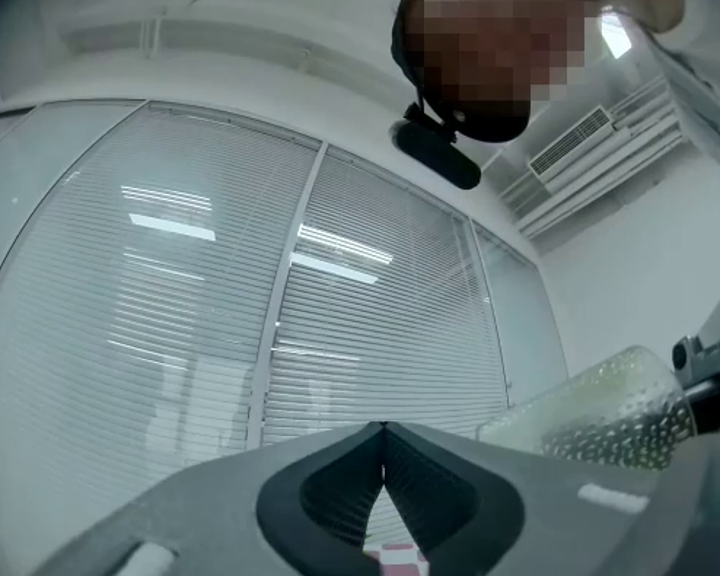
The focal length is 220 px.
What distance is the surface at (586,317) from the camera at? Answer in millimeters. 1388
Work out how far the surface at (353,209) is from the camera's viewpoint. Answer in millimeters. 1019
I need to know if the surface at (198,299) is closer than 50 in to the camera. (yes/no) Yes.
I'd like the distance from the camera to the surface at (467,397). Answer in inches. 30.6
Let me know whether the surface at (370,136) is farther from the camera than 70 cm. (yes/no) Yes.
